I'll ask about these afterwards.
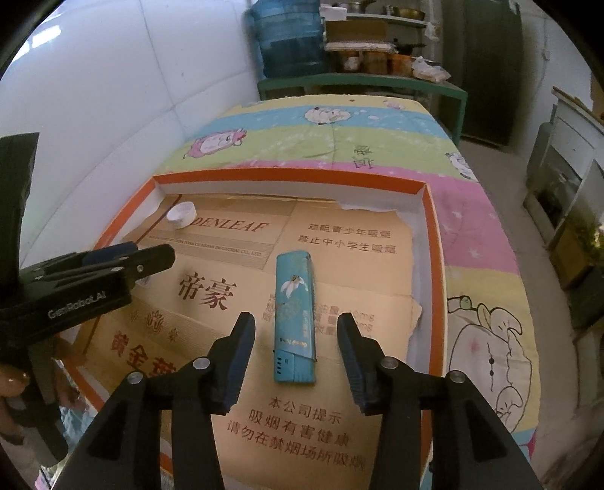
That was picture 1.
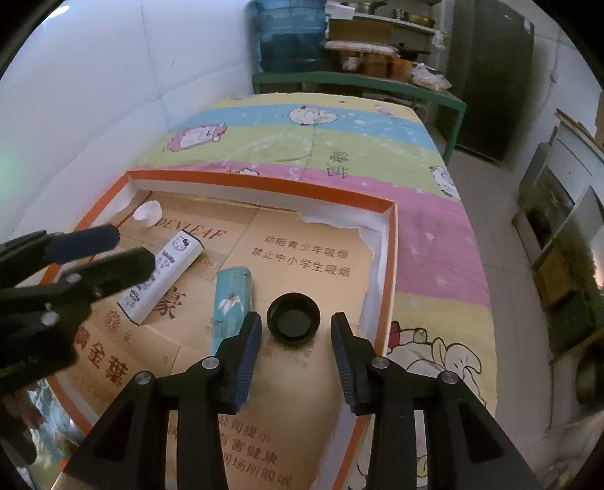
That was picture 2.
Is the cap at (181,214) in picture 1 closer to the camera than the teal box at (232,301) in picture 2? no
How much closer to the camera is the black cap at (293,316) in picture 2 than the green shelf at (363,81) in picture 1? 49.9 centimetres
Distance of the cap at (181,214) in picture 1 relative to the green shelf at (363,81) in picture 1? 80.6 centimetres
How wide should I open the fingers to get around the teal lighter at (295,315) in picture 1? 2.3 centimetres
